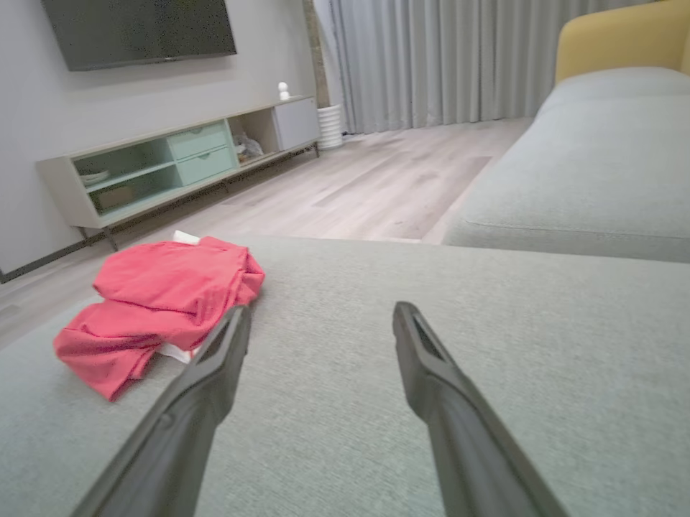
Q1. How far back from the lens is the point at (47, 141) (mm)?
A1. The depth is 1698mm.

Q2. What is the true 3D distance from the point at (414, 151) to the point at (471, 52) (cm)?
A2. About 121.7cm.

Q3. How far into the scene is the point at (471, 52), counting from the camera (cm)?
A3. I'd estimate 315.7cm.

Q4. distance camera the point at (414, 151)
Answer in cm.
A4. Roughly 265.5cm.

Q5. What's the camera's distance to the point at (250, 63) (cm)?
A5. About 277.9cm from the camera.

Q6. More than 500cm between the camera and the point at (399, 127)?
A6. no

